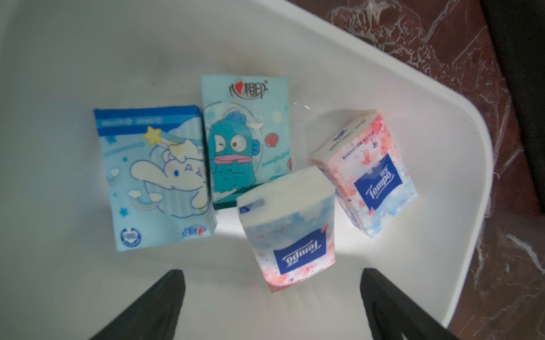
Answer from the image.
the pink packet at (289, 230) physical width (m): 0.05
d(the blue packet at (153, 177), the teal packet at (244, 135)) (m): 0.05
